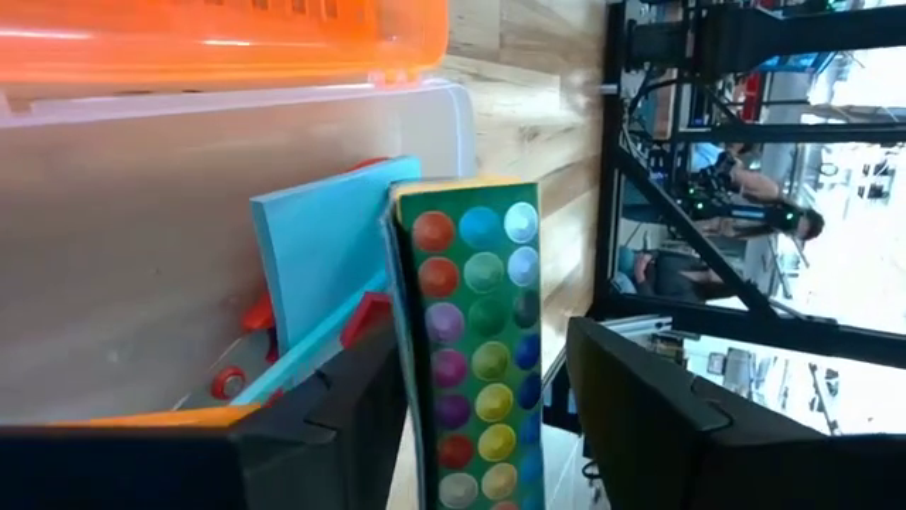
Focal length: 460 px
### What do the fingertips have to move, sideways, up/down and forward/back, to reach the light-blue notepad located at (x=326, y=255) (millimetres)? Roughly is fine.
left by 55, then up by 2, then forward by 52

